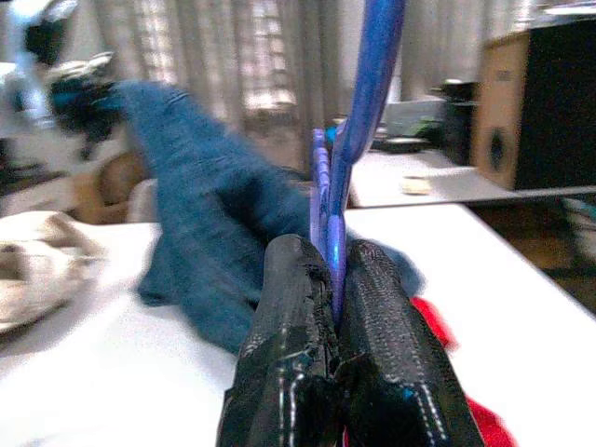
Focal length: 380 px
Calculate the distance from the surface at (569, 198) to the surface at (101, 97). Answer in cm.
98.9 cm

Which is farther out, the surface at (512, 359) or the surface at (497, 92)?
The surface at (497, 92)

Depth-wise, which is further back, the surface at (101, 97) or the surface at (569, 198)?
The surface at (569, 198)

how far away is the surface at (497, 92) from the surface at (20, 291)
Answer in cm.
103.1 cm

